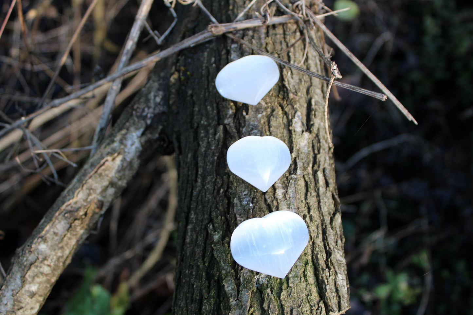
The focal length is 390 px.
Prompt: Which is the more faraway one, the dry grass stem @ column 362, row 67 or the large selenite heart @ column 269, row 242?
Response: The dry grass stem

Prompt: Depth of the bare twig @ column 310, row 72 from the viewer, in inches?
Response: 13.1 inches

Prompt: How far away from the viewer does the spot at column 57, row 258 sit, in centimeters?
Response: 35.6 centimeters

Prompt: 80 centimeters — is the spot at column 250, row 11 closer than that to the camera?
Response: Yep

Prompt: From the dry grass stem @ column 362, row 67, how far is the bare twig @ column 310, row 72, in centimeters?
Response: 5.1 centimeters

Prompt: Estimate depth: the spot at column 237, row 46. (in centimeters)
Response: 36.4 centimeters

